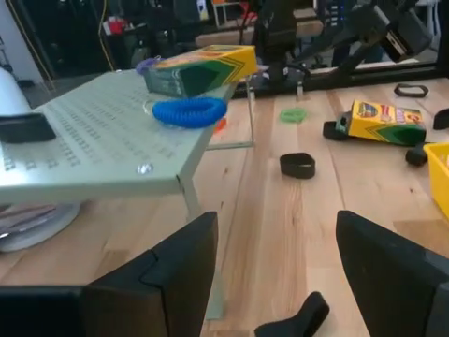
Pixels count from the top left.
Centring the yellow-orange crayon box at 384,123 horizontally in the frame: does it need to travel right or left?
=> Left.
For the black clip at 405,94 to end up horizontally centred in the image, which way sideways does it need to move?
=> Left.
